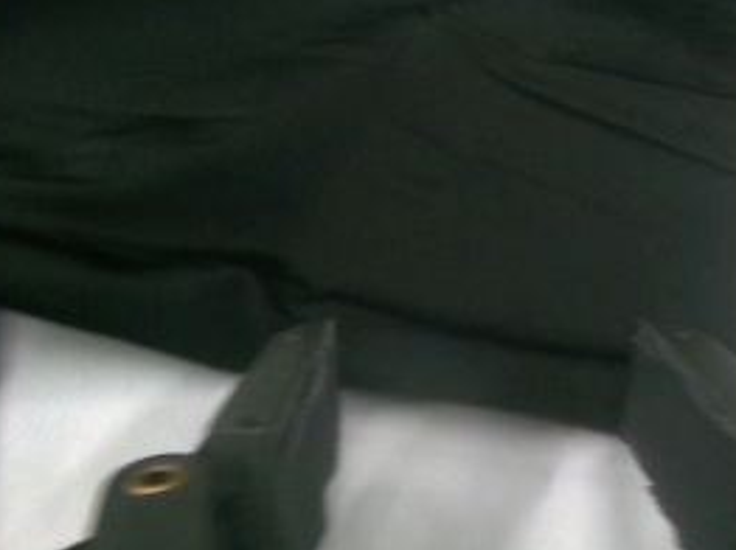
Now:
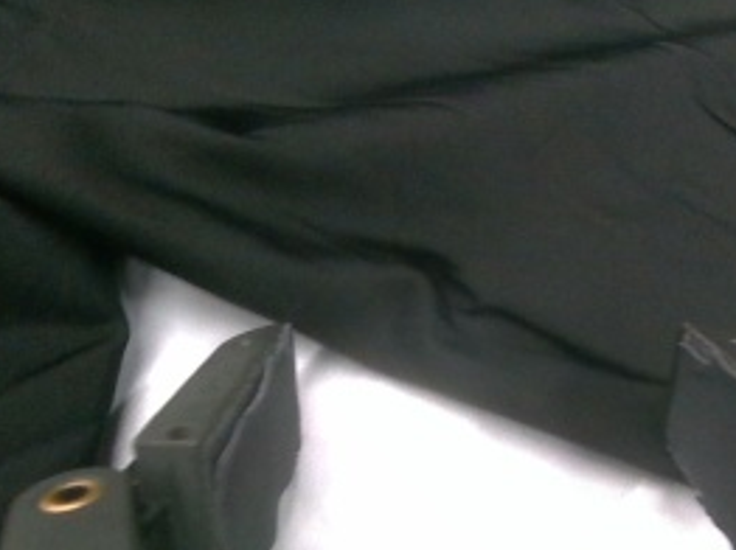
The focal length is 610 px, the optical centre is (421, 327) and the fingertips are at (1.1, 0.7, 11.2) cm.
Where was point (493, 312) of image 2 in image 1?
[327, 297]
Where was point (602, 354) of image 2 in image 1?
[450, 320]
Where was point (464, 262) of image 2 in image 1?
[293, 256]
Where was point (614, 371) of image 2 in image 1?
[462, 334]
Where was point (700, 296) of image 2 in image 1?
[520, 246]
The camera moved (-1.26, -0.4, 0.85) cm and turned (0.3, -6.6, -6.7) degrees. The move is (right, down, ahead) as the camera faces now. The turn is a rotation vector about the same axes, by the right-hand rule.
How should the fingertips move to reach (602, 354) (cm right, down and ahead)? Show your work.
In image 1: (450, 320)
Lens distortion: small
Corrected for the turn = (450, 320) rotated by (-0.3, 6.6, 6.7) degrees = (521, 331)
Shift in x = 521 - 602 = -81 px
Pixels from centre = 521 - 421 = 100 px
Depth = (focal length * move right - pixels from centre * move ahead) / shift = (610 * (-1.26) - 100 * 0.85) / (-81) = (-768.6 - 85) / (-81) = -853.6 / (-81) = 10.5 cm
Right of the camera = (x - centre x) * depth / focal length = (602 - 421) * 10.5 / 610 = 3.1 cm
Down from the camera = (y - centre y) * depth / focal length = (354 - 327) * 10.5 / 610 = 0.5 cm
Offset = (right, down, depth) - fingertips = (3.1, 0.5, 10.5) - (1.1, 0.7, 11.2) = (2.0, -0.2, -0.7) cm
Between the fingers? maybe
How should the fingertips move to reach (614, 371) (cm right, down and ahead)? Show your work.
In image 1: (462, 334)
Lens distortion: small
Corrected for the turn = (462, 334) rotated by (-0.3, 6.6, 6.7) degrees = (532, 346)
Shift in x = 532 - 614 = -82 px
Pixels from centre = 532 - 421 = 111 px
Depth = (focal length * move right - pixels from centre * move ahead) / shift = (610 * (-1.26) - 111 * 0.85) / (-82) = (-768.6 - 94.35) / (-82) = -862.95 / (-82) = 10.5 cm
Right of the camera = (x - centre x) * depth / focal length = (614 - 421) * 10.5 / 610 = 3.3 cm
Down from the camera = (y - centre y) * depth / focal length = (371 - 327) * 10.5 / 610 = 0.8 cm
Offset = (right, down, depth) - fingertips = (3.3, 0.8, 10.5) - (1.1, 0.7, 11.2) = (2.2, 0.1, -0.7) cm
Between the fingers? maybe
